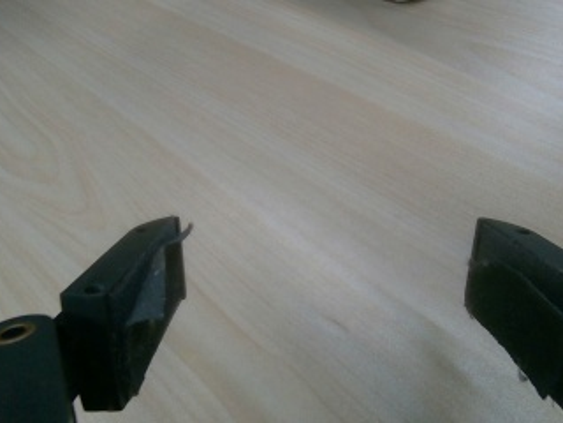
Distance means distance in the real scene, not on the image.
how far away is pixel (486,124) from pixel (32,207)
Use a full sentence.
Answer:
Measured point to point, pixel (32,207) and pixel (486,124) are 210 mm apart.
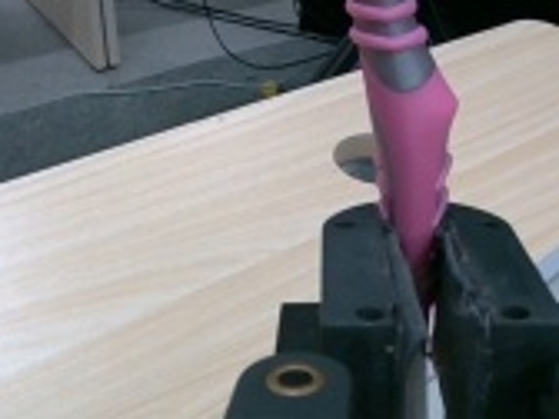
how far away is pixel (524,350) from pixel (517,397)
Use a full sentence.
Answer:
Measured point to point, pixel (517,397) and pixel (524,350) are 5 mm apart.
